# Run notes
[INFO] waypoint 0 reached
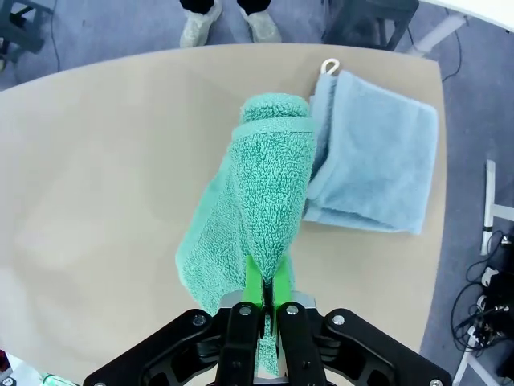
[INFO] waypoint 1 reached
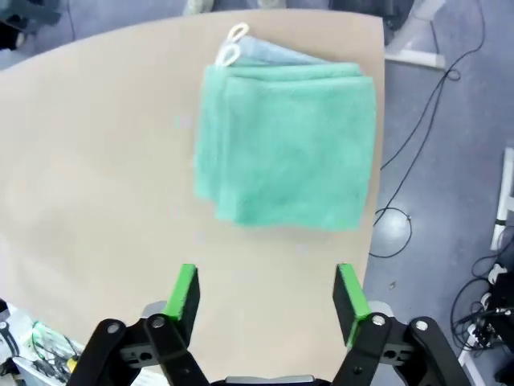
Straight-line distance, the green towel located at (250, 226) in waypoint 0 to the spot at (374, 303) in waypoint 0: 33.2 cm.
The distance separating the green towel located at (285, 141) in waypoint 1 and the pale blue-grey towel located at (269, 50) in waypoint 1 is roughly 11.4 cm.
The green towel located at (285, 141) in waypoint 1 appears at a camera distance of 28.6 cm.
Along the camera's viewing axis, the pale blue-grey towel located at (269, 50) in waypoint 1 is 30.3 cm out.
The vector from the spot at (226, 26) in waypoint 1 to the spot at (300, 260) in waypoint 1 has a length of 31.2 cm.
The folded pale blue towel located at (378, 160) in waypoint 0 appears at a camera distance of 33.7 cm.
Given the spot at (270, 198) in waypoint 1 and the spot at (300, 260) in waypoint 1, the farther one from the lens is the spot at (300, 260) in waypoint 1.
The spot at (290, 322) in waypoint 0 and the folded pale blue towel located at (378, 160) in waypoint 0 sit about 29.1 cm from each other.
